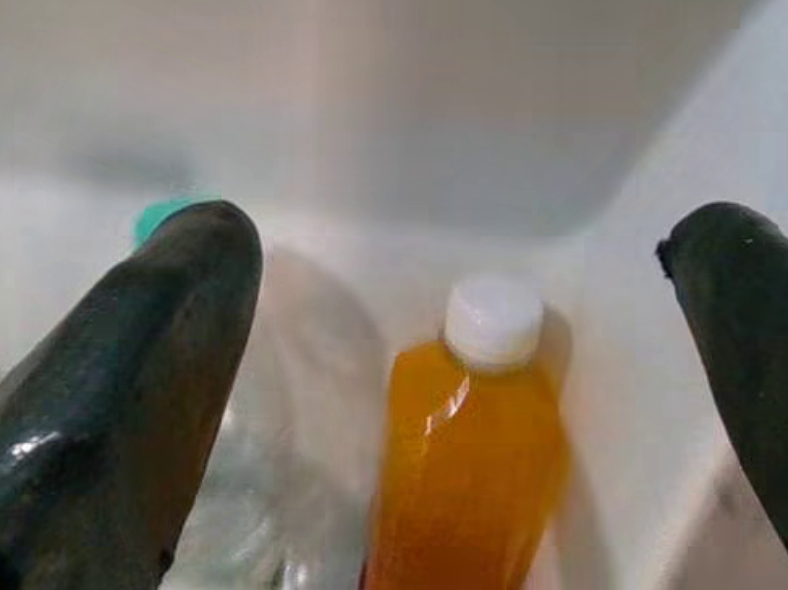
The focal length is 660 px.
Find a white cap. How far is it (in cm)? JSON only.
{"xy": [495, 314], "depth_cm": 20.6}
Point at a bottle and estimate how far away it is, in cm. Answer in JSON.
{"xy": [478, 448], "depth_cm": 21.4}
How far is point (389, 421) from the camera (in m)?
0.228
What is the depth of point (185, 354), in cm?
7.0
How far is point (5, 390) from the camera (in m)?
0.061
